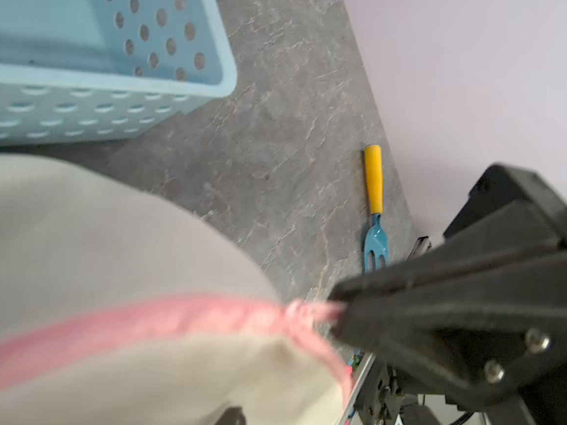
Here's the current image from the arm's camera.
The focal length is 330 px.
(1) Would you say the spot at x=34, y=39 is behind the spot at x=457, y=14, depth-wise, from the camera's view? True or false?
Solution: false
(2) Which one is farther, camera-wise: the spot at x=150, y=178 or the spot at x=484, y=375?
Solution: the spot at x=150, y=178
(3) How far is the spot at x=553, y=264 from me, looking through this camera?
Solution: 8.8cm
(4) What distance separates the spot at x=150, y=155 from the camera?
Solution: 23.4cm
